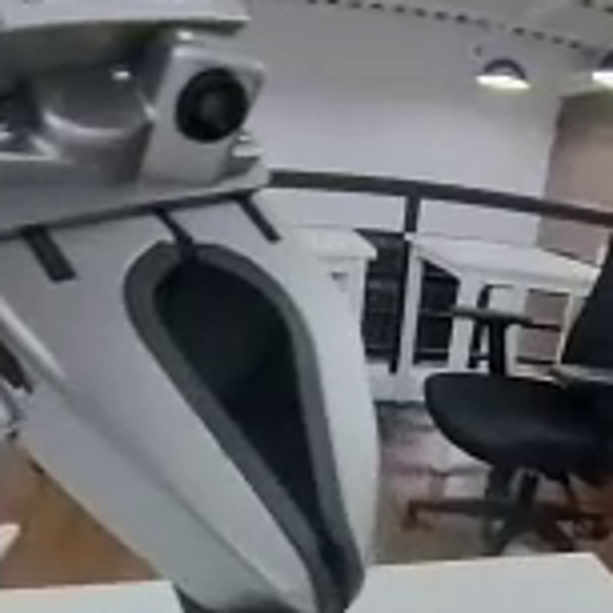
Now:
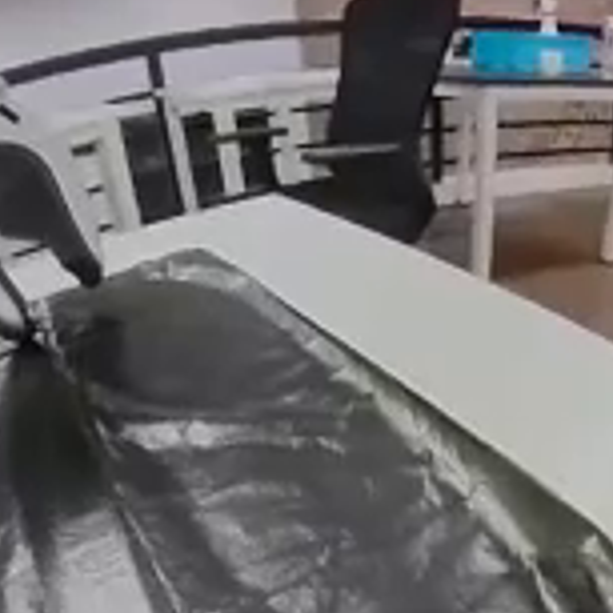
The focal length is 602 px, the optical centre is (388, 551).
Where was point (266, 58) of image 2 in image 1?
[513, 230]
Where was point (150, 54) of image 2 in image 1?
[411, 196]
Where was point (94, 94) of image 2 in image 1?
[347, 220]
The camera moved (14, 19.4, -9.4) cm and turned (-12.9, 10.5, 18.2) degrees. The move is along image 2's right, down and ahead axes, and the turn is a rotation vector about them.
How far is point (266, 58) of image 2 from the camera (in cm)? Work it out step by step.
Match in image 1: (513, 230)
Lens distortion: too large to triangulate
Estimated depth ~ 457.9 cm
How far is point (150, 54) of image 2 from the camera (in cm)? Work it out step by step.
Match in image 1: (411, 196)
Lens distortion: too large to triangulate
Estimated depth ~ 197.0 cm
